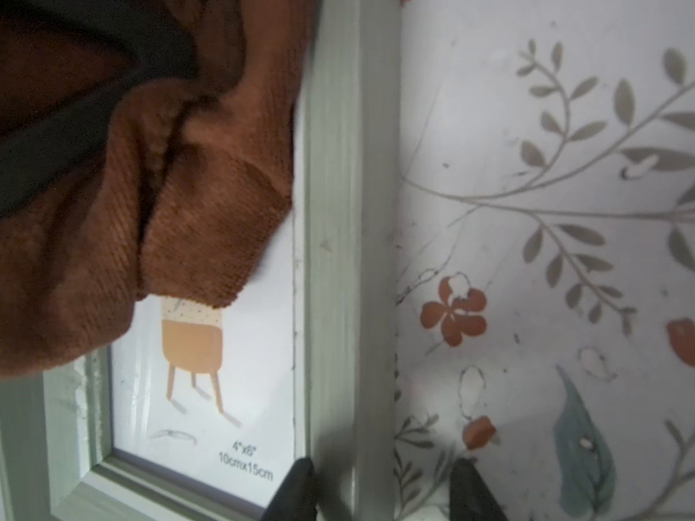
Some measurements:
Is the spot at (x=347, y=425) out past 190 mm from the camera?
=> No
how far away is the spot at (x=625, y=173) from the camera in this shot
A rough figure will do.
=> 74 mm
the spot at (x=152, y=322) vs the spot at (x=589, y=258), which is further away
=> The spot at (x=152, y=322)
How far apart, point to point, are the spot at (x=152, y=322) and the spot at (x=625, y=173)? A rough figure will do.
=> 152 mm
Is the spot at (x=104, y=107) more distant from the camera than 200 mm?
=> No
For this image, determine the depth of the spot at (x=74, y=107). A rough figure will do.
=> 89 mm
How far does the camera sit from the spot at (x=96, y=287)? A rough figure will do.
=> 95 mm
